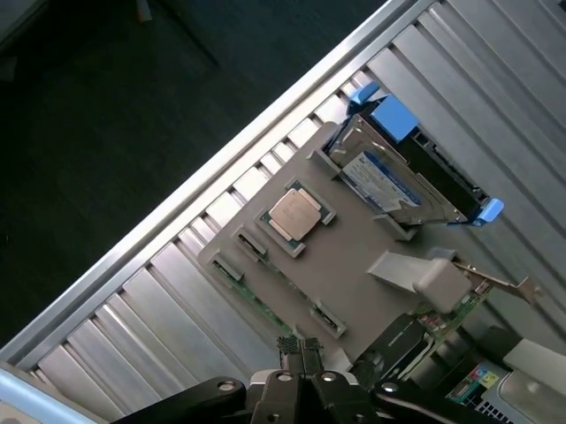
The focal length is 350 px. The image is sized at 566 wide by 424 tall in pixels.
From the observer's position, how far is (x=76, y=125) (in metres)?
1.236

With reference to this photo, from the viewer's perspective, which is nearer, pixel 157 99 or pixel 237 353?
pixel 237 353

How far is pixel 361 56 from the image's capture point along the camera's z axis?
0.387 m

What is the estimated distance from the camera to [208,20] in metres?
1.277

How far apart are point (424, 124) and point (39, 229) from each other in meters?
1.309

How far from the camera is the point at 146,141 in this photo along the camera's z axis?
4.057 feet

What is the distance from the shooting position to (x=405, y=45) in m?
0.391

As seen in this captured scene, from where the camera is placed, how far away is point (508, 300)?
0.383 m

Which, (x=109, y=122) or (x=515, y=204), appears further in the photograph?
(x=109, y=122)

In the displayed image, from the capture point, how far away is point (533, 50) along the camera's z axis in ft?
1.301

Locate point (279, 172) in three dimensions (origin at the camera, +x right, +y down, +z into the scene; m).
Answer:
(-0.003, -0.046, 0.372)

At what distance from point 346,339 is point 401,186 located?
0.601 ft

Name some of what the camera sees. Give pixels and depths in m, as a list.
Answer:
- ram (269, 305): 0.363 m
- CPU (295, 215): 0.354 m

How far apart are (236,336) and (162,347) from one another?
80mm

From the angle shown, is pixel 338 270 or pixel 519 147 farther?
pixel 519 147

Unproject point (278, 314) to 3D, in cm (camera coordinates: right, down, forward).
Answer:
(-0.4, 10.2, 36.3)

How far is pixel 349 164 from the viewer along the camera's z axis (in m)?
0.309

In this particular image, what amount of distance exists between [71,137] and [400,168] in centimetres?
132.3
